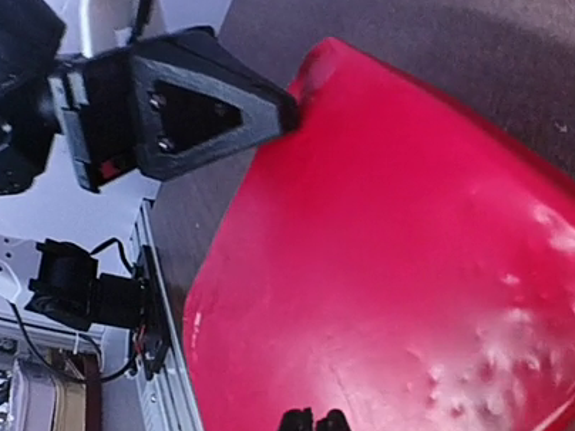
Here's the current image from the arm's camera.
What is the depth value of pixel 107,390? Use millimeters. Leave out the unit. 720
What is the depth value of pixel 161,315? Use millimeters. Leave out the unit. 518
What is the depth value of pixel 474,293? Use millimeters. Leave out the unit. 105
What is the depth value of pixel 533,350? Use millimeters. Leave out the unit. 88
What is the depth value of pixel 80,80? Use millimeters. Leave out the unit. 193
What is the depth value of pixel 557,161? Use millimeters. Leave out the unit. 159
